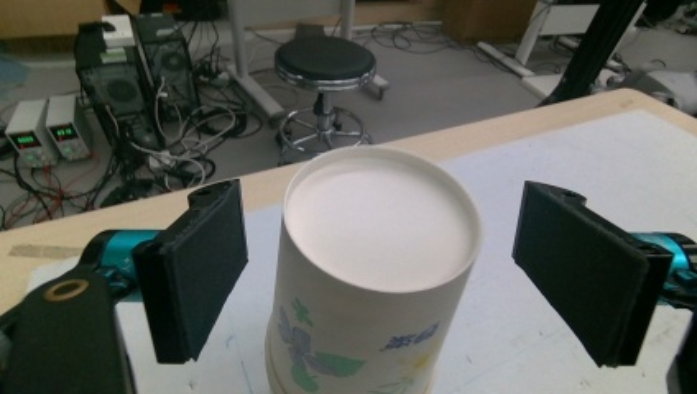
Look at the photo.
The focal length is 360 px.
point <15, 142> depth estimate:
116 cm
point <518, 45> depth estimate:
248 cm
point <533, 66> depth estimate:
229 cm
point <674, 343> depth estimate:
27 cm
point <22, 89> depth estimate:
158 cm
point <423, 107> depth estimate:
177 cm
